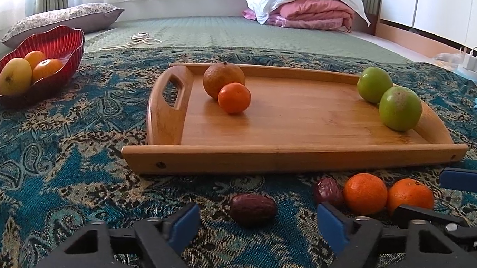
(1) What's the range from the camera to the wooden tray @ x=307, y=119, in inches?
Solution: 12
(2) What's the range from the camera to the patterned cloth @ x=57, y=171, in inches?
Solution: 7
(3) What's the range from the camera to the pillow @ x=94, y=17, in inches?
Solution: 38
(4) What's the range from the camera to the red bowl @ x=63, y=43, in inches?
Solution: 16
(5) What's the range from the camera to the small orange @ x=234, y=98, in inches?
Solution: 11
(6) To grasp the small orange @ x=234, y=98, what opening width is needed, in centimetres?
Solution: 3
